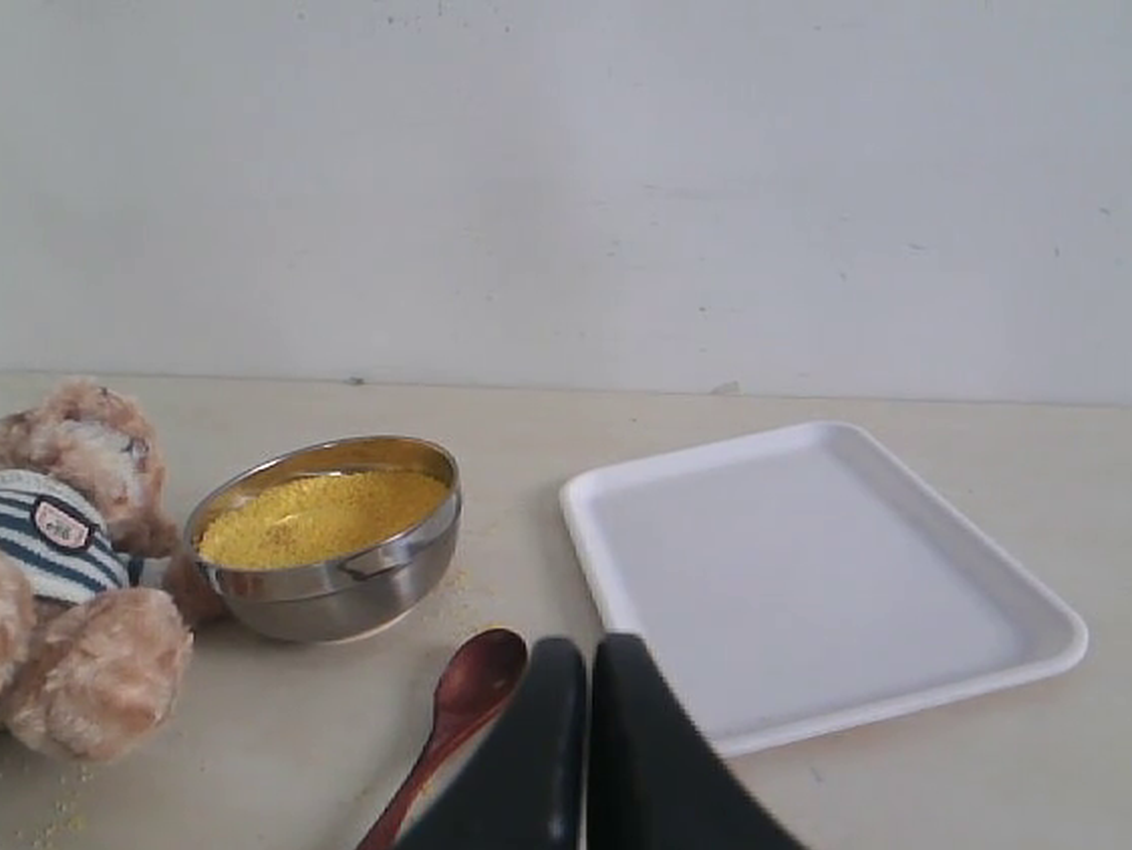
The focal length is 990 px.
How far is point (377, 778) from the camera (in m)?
0.42
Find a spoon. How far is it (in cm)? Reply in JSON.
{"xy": [480, 679], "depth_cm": 46.1}
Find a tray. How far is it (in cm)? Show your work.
Pixel: (806, 593)
Endpoints: (606, 627), (983, 534)
Span in the image = √((983 - 606)² + (627 - 534)²) = 388 px
True span ≈ 19.5 cm
Depth = focal length · true span / span in the image = 990 · 19.5 / 388 = 49.8 cm
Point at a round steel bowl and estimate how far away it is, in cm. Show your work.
Pixel: (341, 599)
Endpoints: (210, 582), (463, 498)
Span in the image = √((463 - 210)² + (582 - 498)²) = 267 px
True span ≈ 12.4 cm
Depth = focal length · true span / span in the image = 990 · 12.4 / 267 = 46.0 cm
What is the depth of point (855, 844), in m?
0.36
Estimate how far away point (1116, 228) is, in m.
0.57
